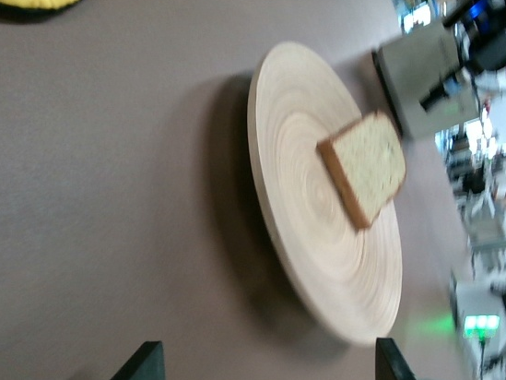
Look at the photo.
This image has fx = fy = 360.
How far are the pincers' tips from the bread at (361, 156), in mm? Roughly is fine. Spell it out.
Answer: Three hundred nine millimetres.
